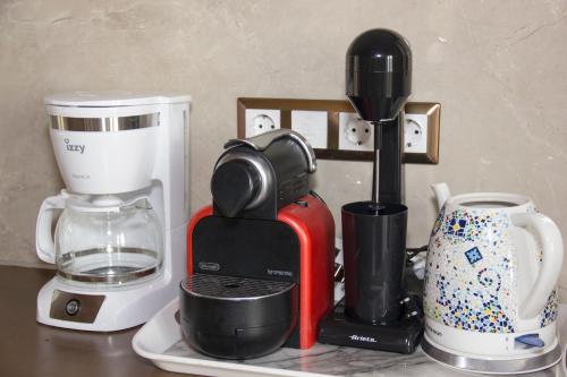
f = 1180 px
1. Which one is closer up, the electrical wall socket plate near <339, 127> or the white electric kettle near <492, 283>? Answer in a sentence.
It looks like the white electric kettle is nearer.
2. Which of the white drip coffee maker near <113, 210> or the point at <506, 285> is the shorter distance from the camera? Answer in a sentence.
I'd say the point at <506, 285>.
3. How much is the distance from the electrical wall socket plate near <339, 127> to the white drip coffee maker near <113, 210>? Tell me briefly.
approx 0.32 meters
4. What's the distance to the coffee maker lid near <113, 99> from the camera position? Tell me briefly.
Maybe 1.49 meters.
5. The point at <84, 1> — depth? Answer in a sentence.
It's 1.71 meters away.
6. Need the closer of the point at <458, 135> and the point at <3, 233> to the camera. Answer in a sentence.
The closer one is the point at <458, 135>.
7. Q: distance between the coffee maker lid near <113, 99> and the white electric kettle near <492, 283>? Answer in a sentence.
My estimate is 0.53 meters.
